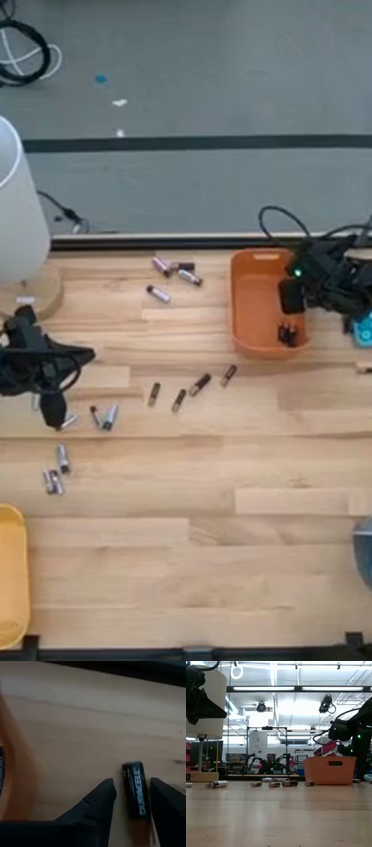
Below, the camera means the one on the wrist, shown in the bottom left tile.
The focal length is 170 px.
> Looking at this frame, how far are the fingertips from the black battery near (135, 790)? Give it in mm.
13 mm
